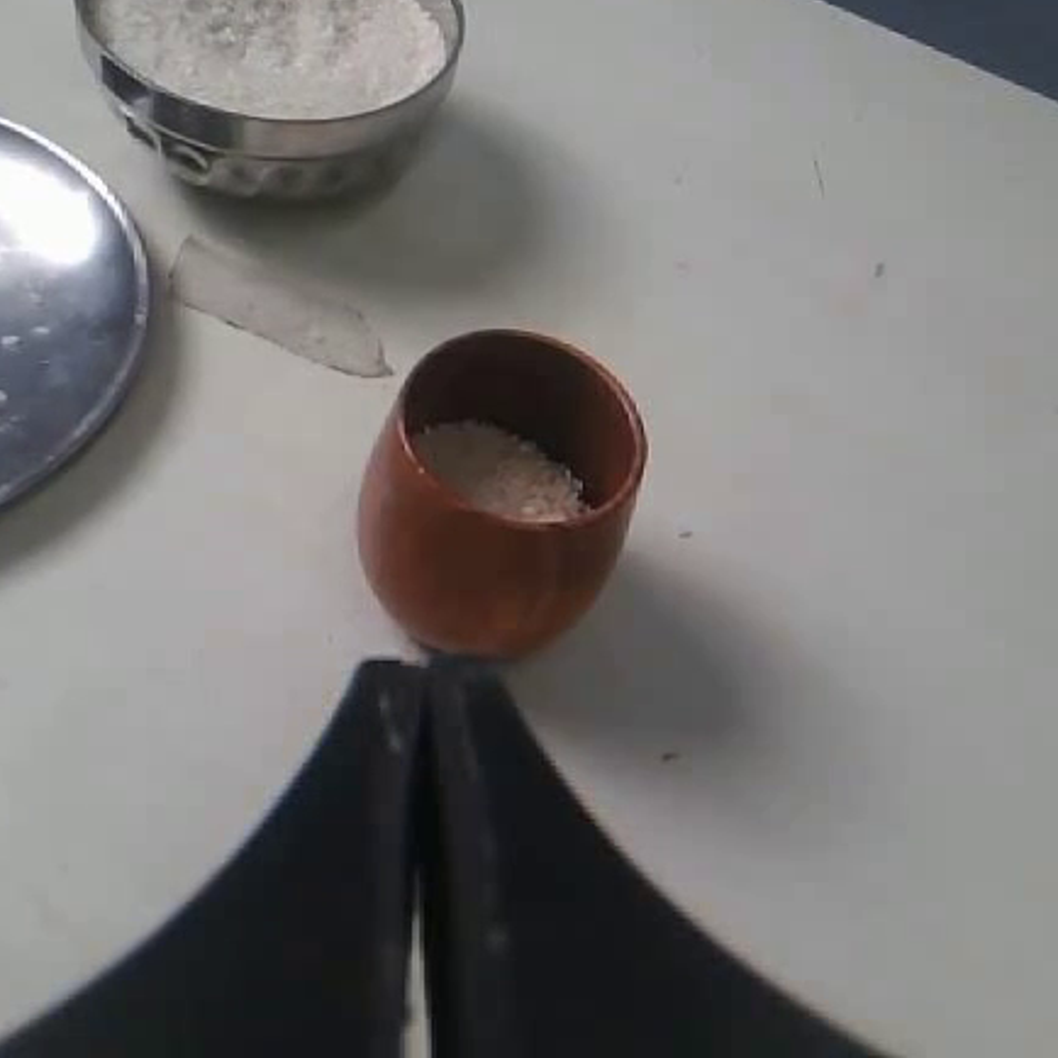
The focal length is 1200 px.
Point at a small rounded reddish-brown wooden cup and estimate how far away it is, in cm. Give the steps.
Position in the image: (479, 583)
Edges: (447, 650), (550, 340)
Size in the image = sqrt((550 - 447)**2 + (650 - 340)**2) = 327 px
True size ~ 8.9 cm
Depth = focal length * true size / size in the image = 1200 * 8.9 / 327 = 32.7 cm
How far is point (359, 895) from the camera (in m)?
0.07
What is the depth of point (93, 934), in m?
0.29
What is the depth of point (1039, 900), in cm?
33.1
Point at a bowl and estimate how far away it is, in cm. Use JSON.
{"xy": [235, 154], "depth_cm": 40.0}
